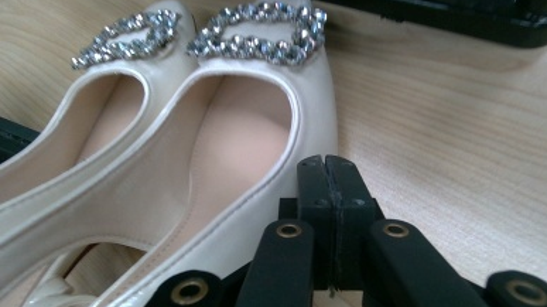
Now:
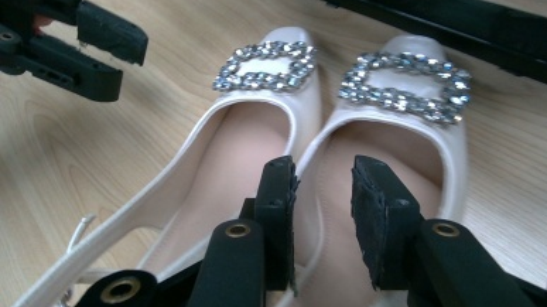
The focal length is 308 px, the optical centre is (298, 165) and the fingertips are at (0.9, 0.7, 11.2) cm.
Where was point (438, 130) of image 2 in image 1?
[286, 74]
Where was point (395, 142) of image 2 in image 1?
[261, 100]
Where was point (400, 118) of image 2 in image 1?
[245, 65]
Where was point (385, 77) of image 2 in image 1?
[241, 30]
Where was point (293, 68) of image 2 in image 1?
[151, 34]
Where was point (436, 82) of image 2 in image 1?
[291, 28]
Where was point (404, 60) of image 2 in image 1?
[262, 10]
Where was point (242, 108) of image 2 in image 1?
[121, 91]
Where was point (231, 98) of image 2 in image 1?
[87, 74]
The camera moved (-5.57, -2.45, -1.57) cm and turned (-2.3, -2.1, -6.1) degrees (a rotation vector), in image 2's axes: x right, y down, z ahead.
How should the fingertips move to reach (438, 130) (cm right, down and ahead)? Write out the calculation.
In image 1: (286, 74)
Lens distortion: small
With the camera's turn undone = (286, 74) rotated by (2.3, 2.1, 6.1) degrees = (308, 60)
Shift in x = 308 - 438 = -130 px
Pixels from centre = 308 - 298 = 10 px
Depth = (focal length * move right - pixels from centre * move ahead) / shift = (308 * (-5.57) - 10 * (-1.57)) / (-130) = (-1715.56 - (-15.7)) / (-130) = -1699.86 / (-130) = 13.1 cm
Right of the camera = (x - centre x) * depth / focal length = (438 - 298) * 13.1 / 308 = 6.0 cm
Down from the camera = (y - centre y) * depth / focal length = (130 - 165) * 13.1 / 308 = -1.5 cm
Offset = (right, down, depth) - fingertips = (6.0, -1.5, 13.1) - (0.9, 0.7, 11.2) = (5.1, -2.2, 1.9) cm
Is that point where the fingertips would close? no
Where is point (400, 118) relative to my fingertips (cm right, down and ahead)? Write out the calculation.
In image 1: (245, 65)
Lens distortion: small
With the camera's turn undone = (245, 65) rotated by (2.3, 2.1, 6.1) degrees = (268, 47)
Shift in x = 268 - 400 = -132 px
Pixels from centre = 268 - 298 = -30 px
Depth = (focal length * move right - pixels from centre * move ahead) / shift = (308 * (-5.57) - (-30) * (-1.57)) / (-132) = (-1715.56 - 47.1) / (-132) = -1762.66 / (-132) = 13.4 cm
Right of the camera = (x - centre x) * depth / focal length = (400 - 298) * 13.4 / 308 = 4.4 cm
Down from the camera = (y - centre y) * depth / focal length = (118 - 165) * 13.4 / 308 = -2.0 cm
Offset = (right, down, depth) - fingertips = (4.4, -2.0, 13.4) - (0.9, 0.7, 11.2) = (3.5, -2.7, 2.2) cm
Is that point where the fingertips would close? no
